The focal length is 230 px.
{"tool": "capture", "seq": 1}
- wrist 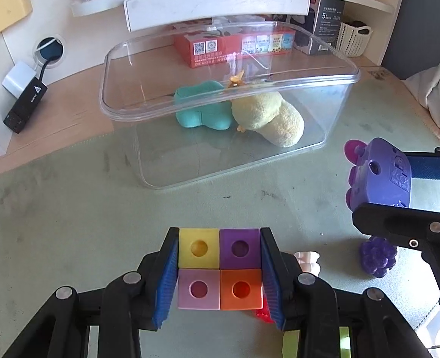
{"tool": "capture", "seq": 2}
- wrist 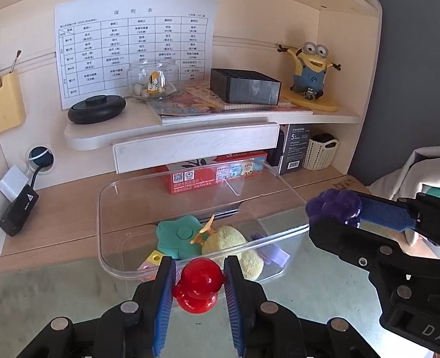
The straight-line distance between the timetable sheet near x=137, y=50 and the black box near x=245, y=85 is 21.2 centimeters.
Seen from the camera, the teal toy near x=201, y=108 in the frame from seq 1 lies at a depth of 15.4 centimeters.
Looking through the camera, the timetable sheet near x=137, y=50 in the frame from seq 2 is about 36.2 centimeters away.
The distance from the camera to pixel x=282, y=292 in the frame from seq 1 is 7.3 centimeters.
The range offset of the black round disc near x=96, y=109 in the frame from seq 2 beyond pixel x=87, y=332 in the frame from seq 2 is 22.2 centimeters.
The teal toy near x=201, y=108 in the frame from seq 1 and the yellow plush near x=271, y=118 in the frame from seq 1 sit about 8.5 centimeters from each other.
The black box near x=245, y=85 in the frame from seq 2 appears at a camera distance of 32.4 centimeters.
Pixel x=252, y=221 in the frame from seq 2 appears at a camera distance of 37.3 centimeters.
